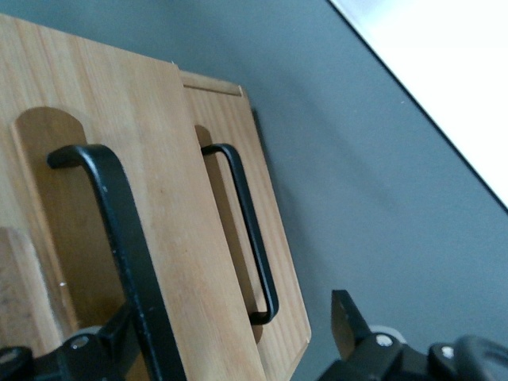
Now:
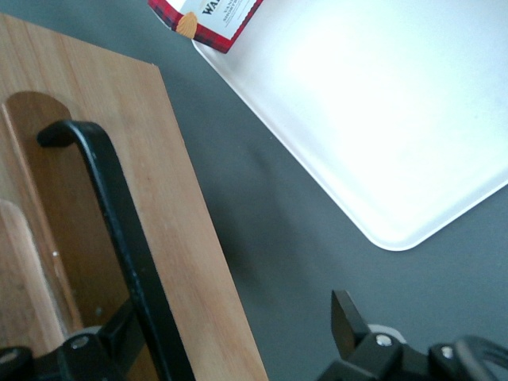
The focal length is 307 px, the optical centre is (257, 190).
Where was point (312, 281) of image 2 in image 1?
[431, 277]
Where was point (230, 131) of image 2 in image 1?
[347, 91]
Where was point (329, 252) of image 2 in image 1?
[461, 246]
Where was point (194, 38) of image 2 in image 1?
out of view
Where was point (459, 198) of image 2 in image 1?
out of view
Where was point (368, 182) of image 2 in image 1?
out of view
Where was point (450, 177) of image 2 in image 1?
out of view
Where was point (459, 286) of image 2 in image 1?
out of view
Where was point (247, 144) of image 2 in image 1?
[368, 109]
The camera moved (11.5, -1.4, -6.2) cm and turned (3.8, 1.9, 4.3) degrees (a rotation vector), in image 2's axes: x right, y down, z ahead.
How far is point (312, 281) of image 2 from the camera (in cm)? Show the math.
In image 1: (431, 277)
Lens distortion: small
Corrected for the turn = (431, 277) rotated by (-3.8, -1.9, -4.3) degrees = (428, 285)
Parallax in x = 428 - 312 = 116 px
Pixels from centre = 428 - 257 = 171 px
Depth = (focal length * move right - pixels from centre * move ahead) / parallax = (307 * 11.5 - 171 * (-6.2)) / 116 = (3530.5 - (-1060.2)) / 116 = 4590.7 / 116 = 39.6 cm
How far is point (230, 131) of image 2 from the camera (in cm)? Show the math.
In image 1: (347, 91)
Lens distortion: small
Corrected for the turn = (347, 91) rotated by (-3.8, -1.9, -4.3) degrees = (328, 108)
Parallax in x = 328 - 230 = 98 px
Pixels from centre = 328 - 257 = 71 px
Depth = (focal length * move right - pixels from centre * move ahead) / parallax = (307 * 11.5 - 71 * (-6.2)) / 98 = (3530.5 - (-440.2)) / 98 = 3970.7 / 98 = 40.5 cm
